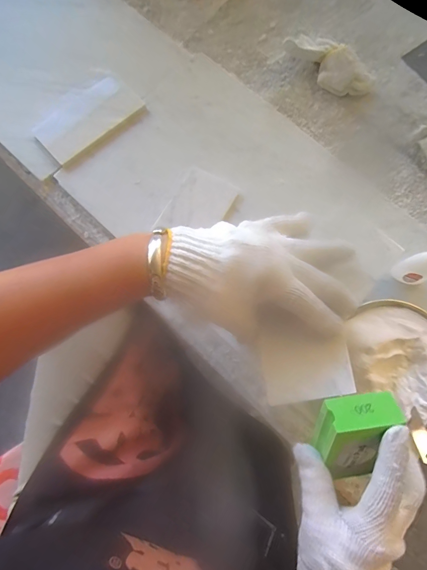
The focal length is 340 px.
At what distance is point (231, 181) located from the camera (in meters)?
0.490

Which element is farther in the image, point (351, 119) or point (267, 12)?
point (267, 12)

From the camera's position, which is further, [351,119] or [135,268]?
[351,119]

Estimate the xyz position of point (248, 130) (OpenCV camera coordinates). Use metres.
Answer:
(0.054, -0.230, 0.518)

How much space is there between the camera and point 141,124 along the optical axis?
525mm

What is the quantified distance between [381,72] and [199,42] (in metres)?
0.294

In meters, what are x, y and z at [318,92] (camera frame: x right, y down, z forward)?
(0.165, -0.297, 0.531)

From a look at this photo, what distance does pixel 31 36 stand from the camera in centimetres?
55.1

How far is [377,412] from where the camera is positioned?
0.243m

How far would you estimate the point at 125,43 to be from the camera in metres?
0.563

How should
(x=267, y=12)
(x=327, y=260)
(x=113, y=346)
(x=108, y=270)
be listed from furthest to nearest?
(x=267, y=12) > (x=113, y=346) > (x=327, y=260) > (x=108, y=270)

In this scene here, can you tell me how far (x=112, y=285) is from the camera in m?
0.268

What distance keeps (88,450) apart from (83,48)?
0.590 meters

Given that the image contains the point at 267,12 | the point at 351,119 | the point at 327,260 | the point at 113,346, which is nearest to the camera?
the point at 327,260

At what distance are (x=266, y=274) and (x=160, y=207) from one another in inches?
10.75

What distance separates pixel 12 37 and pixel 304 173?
0.480 m

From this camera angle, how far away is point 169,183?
493 mm

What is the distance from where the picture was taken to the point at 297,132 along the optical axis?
1.695ft

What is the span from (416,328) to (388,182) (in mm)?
225

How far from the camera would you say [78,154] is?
51.8 centimetres

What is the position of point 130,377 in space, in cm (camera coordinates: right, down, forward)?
(-11.2, 12.7, 46.3)

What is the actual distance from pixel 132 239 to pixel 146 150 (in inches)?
11.63

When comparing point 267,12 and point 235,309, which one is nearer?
point 235,309
